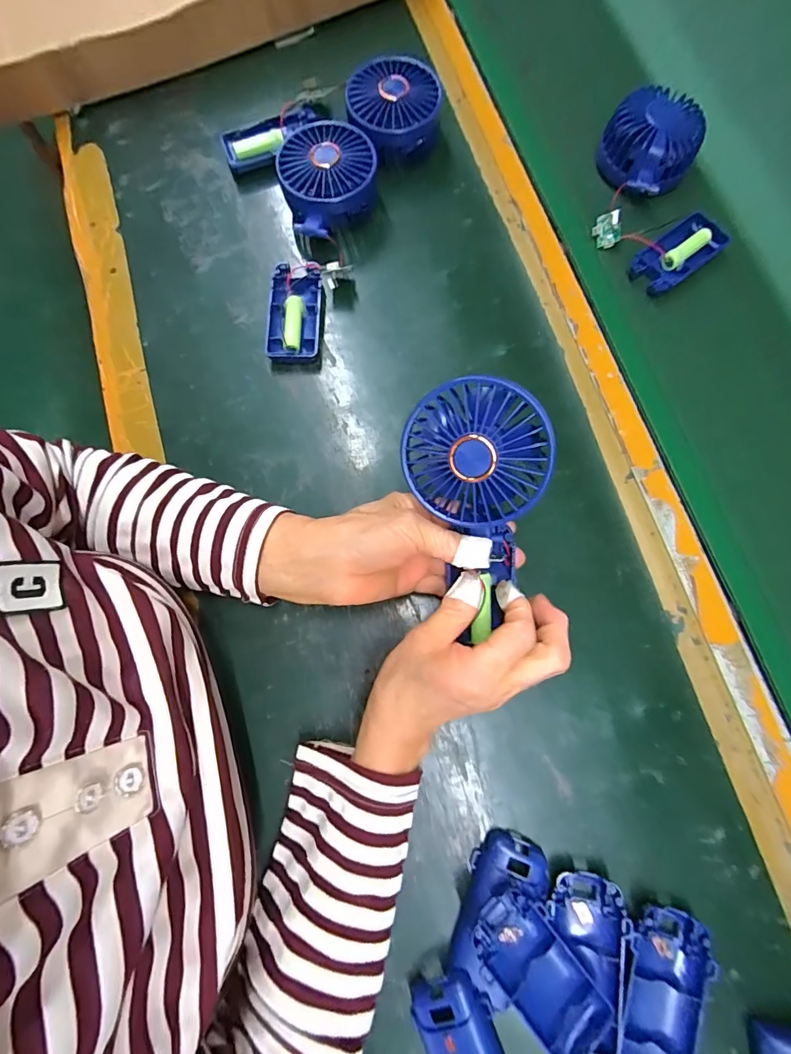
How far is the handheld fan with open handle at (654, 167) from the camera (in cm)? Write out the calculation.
Edge pixels: (631, 92), (670, 290)
Actual size ≈ 18.3 cm
Size in pixels = √((670 − 631)² + (290 − 92)²) = 202 px
Focal length ≈ 450 px
Distance = focal length × actual size / size in pixels = 450 × 18.3 / 202 = 40.8 cm
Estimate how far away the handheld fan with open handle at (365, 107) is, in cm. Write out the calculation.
Edge pixels: (222, 136), (438, 110)
Actual size ≈ 20.3 cm
Size in pixels = √((438 − 222)² + (136 − 110)²) = 218 px
Distance = focal length × actual size / size in pixels = 450 × 20.3 / 218 = 41.9 cm
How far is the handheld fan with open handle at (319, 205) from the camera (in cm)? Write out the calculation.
Edge pixels: (328, 119), (313, 365)
Actual size ≈ 21.5 cm
Size in pixels = √((328 − 313)² + (365 − 119)²) = 246 px
Distance = focal length × actual size / size in pixels = 450 × 21.5 / 246 = 39.3 cm
